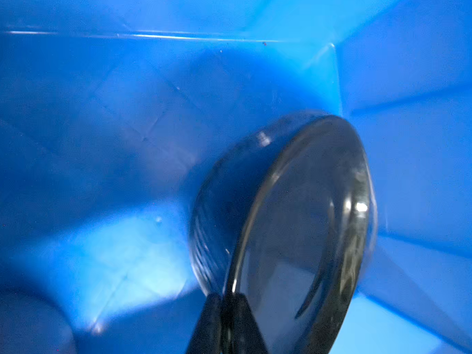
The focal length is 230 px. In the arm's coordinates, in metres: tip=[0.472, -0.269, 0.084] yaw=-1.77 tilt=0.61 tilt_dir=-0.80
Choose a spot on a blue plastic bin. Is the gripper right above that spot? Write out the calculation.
Blue plastic bin: at (88, 91)
Going straight down, the gripper lands at: (227, 308)
Offset right in the picture ≈ -0.060 m
Offset up in the picture ≈ 0.097 m
Picture right, in the arm's axes = (cos(yaw), sin(yaw)) = (cos(-1.77), sin(-1.77)) = (-0.198, -0.980)
Picture up, in the arm's axes = (-sin(yaw), cos(yaw)) = (0.980, -0.198)
Move = offset right × picture right + offset up × picture up = -0.060 × (-0.198, -0.980) + 0.097 × (0.980, -0.198) = (0.107, 0.040) m
New position = tip + move = (0.472, -0.269) + (0.107, 0.040) = (0.579, -0.229) m
Distance to move = √(0.107² + 0.040²) = 0.114 m
Lined up (within 0.02 m)? 0.114 ≥ 0.02, so no
